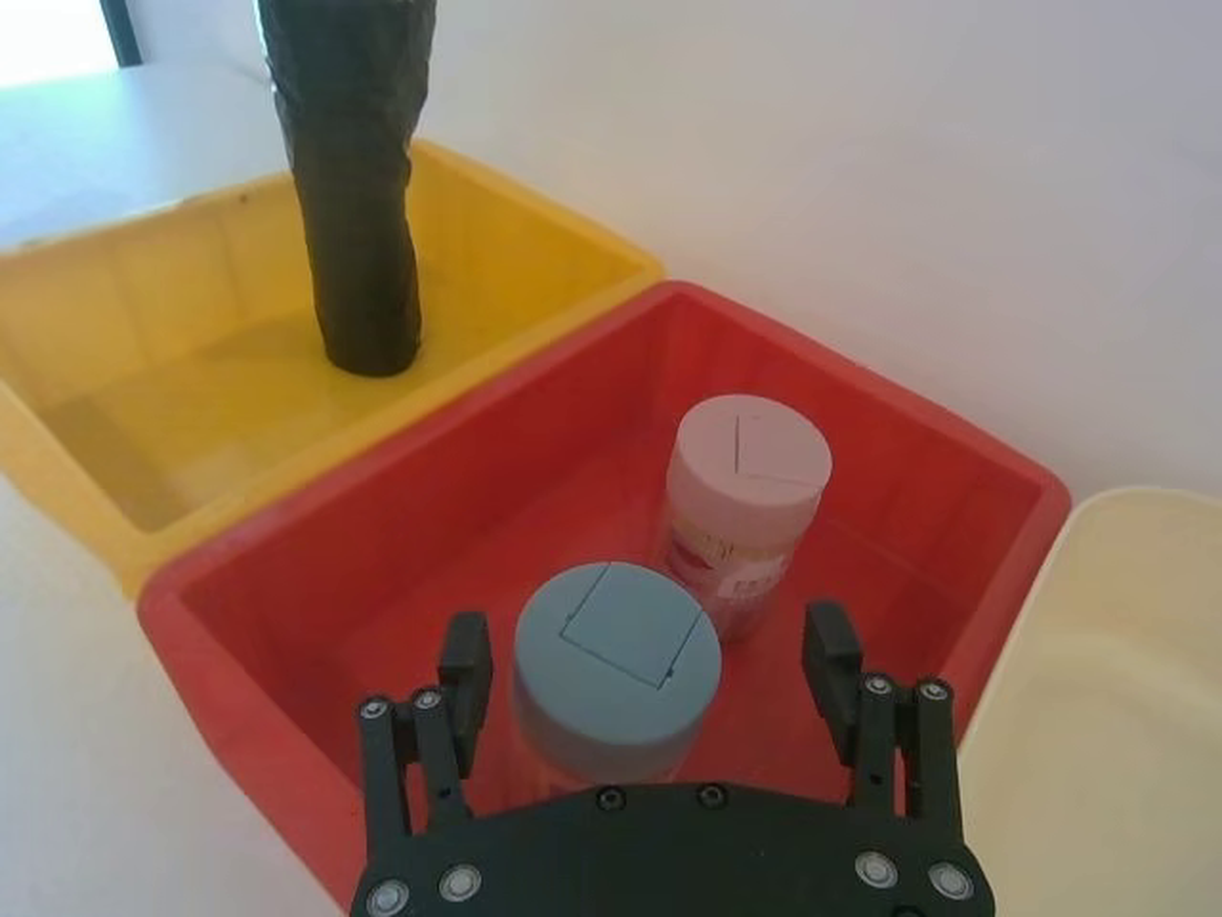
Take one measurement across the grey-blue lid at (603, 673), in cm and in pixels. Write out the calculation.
True span ≈ 4.8 cm
Edges: (514, 673), (718, 673)
Span in the image = 718 - 514 = 204 px
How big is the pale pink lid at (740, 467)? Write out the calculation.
True span ≈ 4.7 cm
Edges: (677, 446), (820, 494)
Span in the image = √((820 - 677)² + (494 - 446)²) = 151 px
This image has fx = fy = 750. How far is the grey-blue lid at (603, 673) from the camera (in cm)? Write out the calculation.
Distance = focal length · true span / span in the image = 750 · 4.8 / 204 = 17.6 cm
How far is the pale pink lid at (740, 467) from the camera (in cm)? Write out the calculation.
Distance = focal length · true span / span in the image = 750 · 4.7 / 151 = 23.3 cm
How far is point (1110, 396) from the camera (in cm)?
31.9
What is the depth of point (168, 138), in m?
0.570
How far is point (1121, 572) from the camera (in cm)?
27.9
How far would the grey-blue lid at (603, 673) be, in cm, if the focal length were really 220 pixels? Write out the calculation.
Distance = focal length · true span / span in the image = 220 · 4.8 / 204 = 5.2 cm
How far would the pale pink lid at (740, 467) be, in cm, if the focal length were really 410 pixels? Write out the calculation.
Distance = focal length · true span / span in the image = 410 · 4.7 / 151 = 12.8 cm
